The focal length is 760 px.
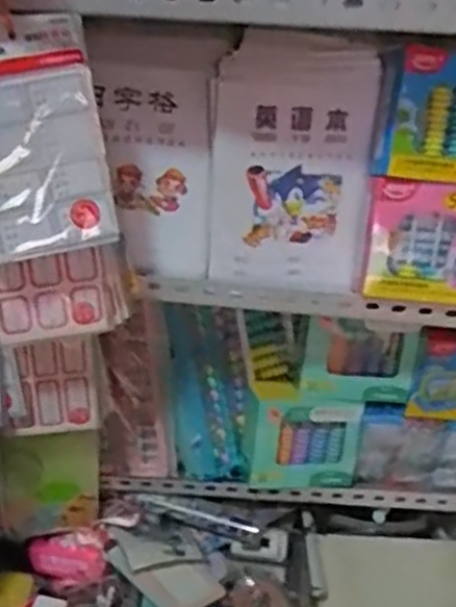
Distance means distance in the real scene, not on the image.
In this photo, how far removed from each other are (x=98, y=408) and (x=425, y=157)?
15.28 inches

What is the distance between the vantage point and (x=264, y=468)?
34.39 inches

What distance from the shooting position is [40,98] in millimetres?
545

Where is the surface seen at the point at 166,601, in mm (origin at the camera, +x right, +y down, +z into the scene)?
(-69, 331, 829)

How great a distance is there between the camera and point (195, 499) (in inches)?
35.41

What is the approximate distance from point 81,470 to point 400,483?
1.285 ft

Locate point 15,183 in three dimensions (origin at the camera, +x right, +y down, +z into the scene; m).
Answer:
(-0.158, -0.089, 0.558)

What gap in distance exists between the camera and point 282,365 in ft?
2.963

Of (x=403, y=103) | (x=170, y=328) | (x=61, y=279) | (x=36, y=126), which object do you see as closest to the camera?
(x=36, y=126)

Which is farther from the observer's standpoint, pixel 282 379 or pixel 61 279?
pixel 282 379

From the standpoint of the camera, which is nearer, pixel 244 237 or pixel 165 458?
pixel 244 237

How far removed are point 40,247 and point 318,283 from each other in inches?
11.29

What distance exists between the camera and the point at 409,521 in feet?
3.097

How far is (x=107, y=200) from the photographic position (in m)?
0.565

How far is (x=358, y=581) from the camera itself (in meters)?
0.885

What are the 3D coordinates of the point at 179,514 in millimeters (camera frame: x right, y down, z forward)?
(-57, 250, 887)

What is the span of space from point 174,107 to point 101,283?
18.0 centimetres

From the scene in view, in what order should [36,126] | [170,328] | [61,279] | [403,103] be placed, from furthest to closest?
[170,328] → [403,103] → [61,279] → [36,126]

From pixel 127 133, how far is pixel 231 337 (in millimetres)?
297

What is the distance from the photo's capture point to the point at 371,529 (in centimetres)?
95.6

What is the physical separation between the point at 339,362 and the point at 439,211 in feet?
0.811

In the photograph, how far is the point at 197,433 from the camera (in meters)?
0.891

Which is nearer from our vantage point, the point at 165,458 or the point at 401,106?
the point at 401,106
